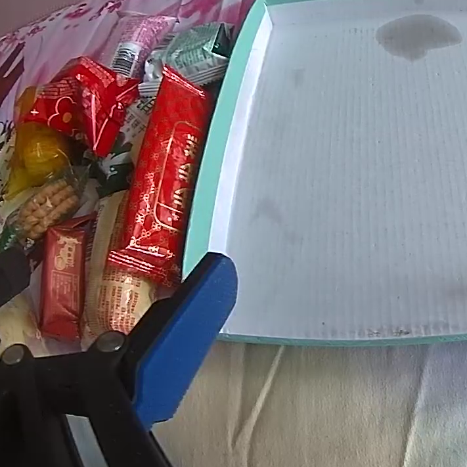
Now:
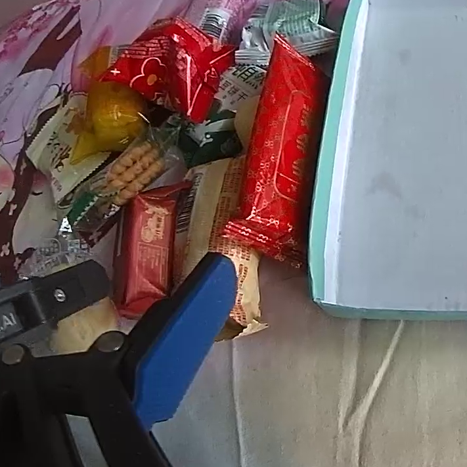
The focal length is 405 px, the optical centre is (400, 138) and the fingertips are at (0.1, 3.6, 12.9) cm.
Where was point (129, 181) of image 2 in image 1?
[41, 217]
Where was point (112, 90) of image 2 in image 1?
[36, 128]
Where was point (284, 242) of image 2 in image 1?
[168, 268]
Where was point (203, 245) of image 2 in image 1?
[99, 273]
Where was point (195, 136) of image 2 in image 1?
[103, 169]
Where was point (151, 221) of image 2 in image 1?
[63, 250]
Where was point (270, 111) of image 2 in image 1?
[152, 144]
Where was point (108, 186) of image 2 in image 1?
[24, 221]
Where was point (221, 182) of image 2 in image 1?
[115, 213]
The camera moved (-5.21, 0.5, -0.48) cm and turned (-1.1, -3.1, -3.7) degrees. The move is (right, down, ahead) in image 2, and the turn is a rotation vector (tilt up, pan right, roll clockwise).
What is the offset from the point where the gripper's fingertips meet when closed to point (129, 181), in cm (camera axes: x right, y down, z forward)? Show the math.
Match in image 1: (41, 217)
Lens distortion: too large to triangulate
Depth by eye ≈ 16.7 cm
Right of the camera ≈ -13.4 cm
Down from the camera ≈ 2.1 cm
Offset = (right, down, depth) - fingertips = (-13.4, 2.1, 16.7) - (0.1, 3.6, 12.9) = (-13.5, -1.5, 3.8) cm
Is that point where the fingertips would close? no
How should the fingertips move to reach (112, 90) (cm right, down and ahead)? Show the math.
Match in image 1: (36, 128)
Lens distortion: too large to triangulate
Depth by eye ≈ 20.8 cm
Right of the camera ≈ -18.3 cm
Down from the camera ≈ -3.1 cm
Offset = (right, down, depth) - fingertips = (-18.3, -3.1, 20.8) - (0.1, 3.6, 12.9) = (-18.4, -6.7, 7.9) cm
Is that point where the fingertips would close? no
